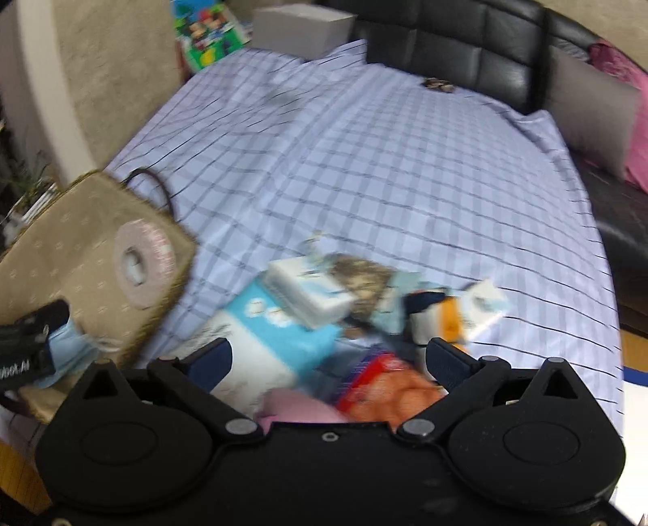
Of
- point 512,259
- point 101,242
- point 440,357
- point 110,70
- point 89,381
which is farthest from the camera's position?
point 110,70

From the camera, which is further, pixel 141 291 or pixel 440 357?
pixel 141 291

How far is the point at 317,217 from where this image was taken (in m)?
0.38

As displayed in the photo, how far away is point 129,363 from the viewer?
21.2cm

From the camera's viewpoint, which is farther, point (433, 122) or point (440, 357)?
point (433, 122)

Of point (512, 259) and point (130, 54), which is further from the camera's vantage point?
point (130, 54)

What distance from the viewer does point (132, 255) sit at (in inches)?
10.55

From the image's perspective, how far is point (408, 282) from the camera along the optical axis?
29.8 centimetres

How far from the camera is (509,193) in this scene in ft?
1.42

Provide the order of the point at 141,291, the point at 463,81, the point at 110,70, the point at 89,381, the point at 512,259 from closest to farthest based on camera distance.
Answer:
1. the point at 89,381
2. the point at 141,291
3. the point at 512,259
4. the point at 110,70
5. the point at 463,81

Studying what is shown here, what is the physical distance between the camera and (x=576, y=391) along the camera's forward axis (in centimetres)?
6.3

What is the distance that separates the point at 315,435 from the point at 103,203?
0.35 metres

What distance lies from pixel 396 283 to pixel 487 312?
106 mm

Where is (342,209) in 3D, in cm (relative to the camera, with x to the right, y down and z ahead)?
(1.6, -7.6, 38.8)

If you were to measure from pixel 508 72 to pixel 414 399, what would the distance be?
1141 millimetres

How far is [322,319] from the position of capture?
0.826ft

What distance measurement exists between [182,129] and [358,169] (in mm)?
331

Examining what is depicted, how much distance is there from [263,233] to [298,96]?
0.29m

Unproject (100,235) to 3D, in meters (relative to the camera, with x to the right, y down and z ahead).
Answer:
(-0.285, -0.041, 0.296)

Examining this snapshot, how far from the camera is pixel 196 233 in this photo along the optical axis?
334 mm

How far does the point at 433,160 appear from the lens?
1.506 ft

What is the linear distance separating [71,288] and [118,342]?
3.75 inches

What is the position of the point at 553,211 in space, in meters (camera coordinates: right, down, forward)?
(0.400, -0.102, 0.426)
